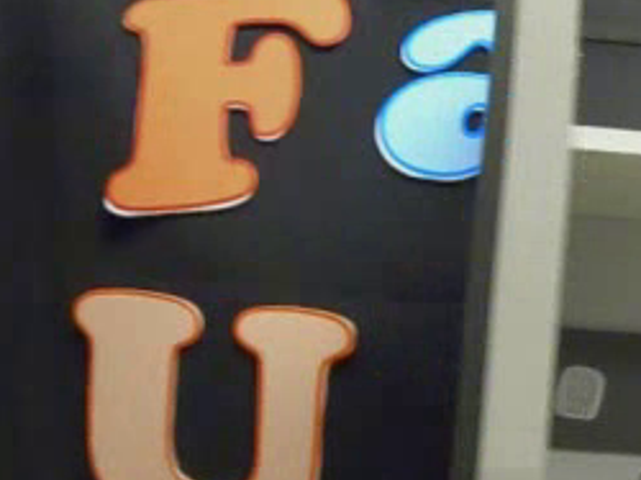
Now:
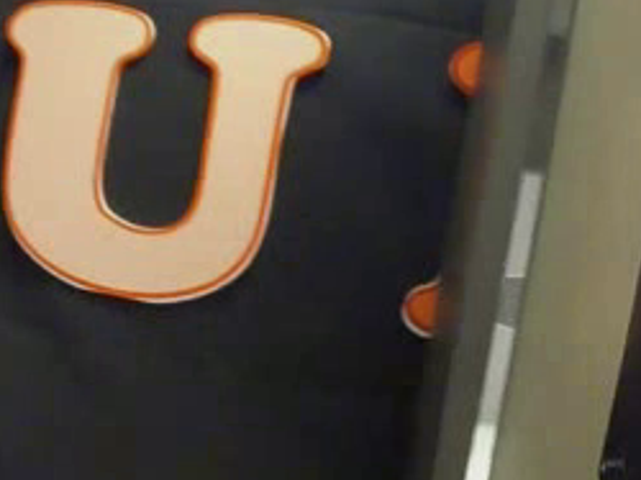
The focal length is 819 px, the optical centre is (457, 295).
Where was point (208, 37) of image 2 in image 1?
[250, 326]
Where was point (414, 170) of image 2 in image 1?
[440, 431]
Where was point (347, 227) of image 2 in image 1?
out of view
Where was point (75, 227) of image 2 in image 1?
out of view
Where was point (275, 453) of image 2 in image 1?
out of view
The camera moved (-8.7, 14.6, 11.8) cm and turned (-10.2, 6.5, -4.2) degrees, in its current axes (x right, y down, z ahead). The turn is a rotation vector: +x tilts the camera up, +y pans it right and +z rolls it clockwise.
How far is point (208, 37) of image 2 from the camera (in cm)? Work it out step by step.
In image 1: (250, 326)
Lens distortion: too large to triangulate
Depth ≈ 77.4 cm
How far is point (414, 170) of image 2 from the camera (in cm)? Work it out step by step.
In image 1: (440, 431)
Lens distortion: too large to triangulate
Depth ≈ 81.0 cm
